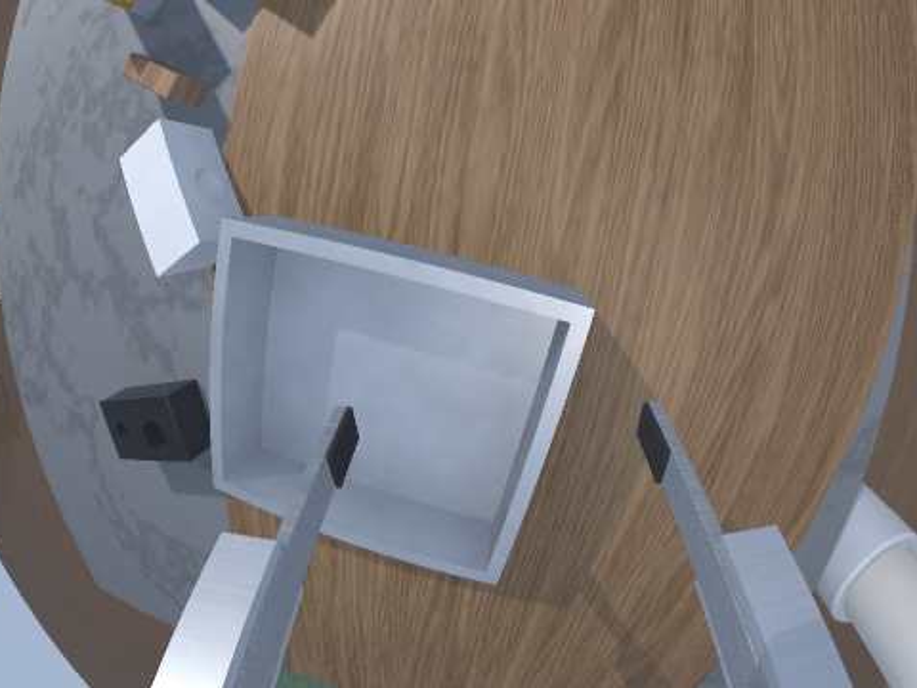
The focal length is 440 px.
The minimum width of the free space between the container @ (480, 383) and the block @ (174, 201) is 15 mm.
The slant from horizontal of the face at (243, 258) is 90°.
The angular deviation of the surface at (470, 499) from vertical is 90°.
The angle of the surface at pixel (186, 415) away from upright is 0°.
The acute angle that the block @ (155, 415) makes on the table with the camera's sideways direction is 10°.
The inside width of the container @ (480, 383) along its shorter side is 120 mm.
